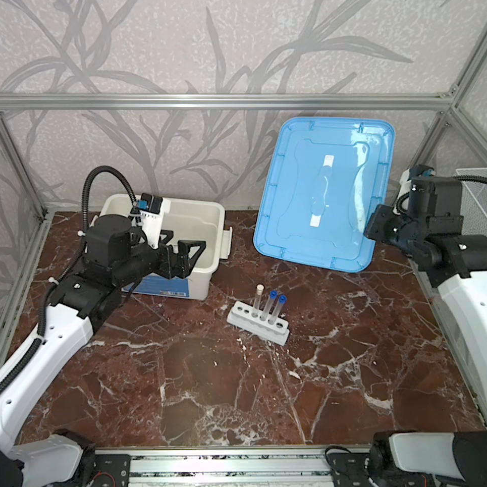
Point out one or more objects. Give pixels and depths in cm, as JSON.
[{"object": "cork-stoppered glass test tube", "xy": [261, 288], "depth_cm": 86.4}, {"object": "white test tube rack", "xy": [274, 328], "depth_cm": 92.2}]
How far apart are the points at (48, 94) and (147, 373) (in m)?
0.756
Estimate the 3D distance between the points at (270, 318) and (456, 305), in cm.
48.2
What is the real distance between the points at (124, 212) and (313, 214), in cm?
53.7
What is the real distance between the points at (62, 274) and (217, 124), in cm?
66.9
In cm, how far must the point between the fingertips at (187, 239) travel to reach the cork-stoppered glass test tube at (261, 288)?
23.4
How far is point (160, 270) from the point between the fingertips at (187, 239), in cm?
10.5
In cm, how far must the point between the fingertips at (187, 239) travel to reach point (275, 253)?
21.0
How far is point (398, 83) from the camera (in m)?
0.963
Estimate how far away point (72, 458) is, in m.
0.629
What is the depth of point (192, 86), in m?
0.969
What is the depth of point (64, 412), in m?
0.843
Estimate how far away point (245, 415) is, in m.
0.839
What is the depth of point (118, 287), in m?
0.570
